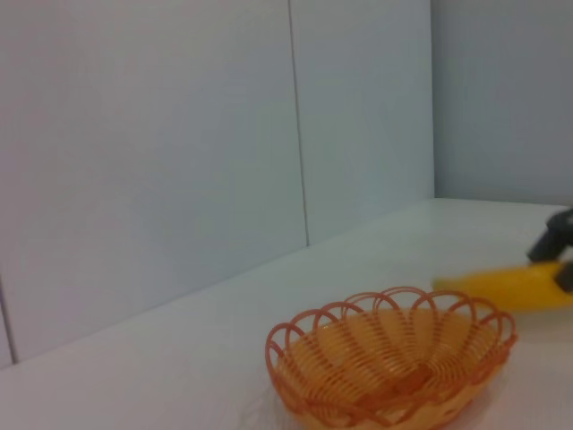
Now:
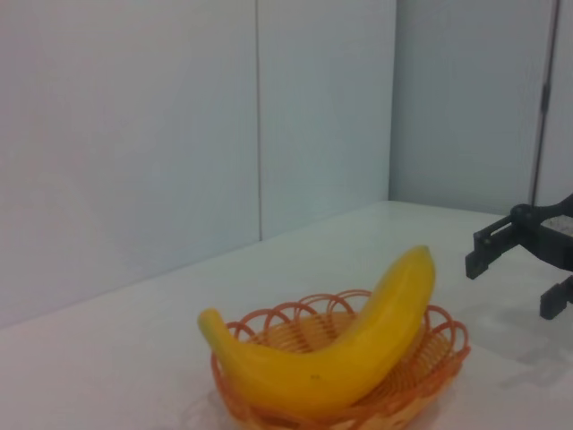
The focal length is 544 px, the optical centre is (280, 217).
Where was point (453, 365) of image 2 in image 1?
[500, 354]
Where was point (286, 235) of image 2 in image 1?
[333, 239]
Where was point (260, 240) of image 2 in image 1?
[307, 246]
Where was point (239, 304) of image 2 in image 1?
[290, 307]
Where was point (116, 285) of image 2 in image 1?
[174, 296]
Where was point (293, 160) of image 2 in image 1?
[334, 165]
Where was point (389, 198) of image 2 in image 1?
[435, 195]
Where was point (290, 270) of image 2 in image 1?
[338, 273]
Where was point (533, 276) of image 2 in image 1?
out of view
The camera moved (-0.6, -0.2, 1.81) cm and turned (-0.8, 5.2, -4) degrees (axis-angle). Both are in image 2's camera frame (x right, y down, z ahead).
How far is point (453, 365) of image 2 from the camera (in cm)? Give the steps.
Match in image 1: (500, 354)
Lens distortion: small
With the camera's turn undone = (500, 354) rotated by (0.8, -5.2, 4) degrees = (434, 355)
Parallax in x = 434 - 453 = -19 px
Pixels from centre = 434 - 280 = 154 px
Depth = (focal length · move right - pixels from centre · move ahead) / parallax = (544 · (-0.6) - 154 · 1.81) / (-19) = (-326.4 - 278.74) / (-19) = -605.14 / (-19) = 31.8 cm
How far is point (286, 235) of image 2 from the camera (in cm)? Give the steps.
Match in image 1: (333, 239)
Lens distortion: small
With the camera's turn undone = (333, 239) rotated by (0.8, -5.2, 4) degrees = (282, 233)
Parallax in x = 282 - 286 = -4 px, too small to triangulate
Depth by eye ≈ 72.9 cm
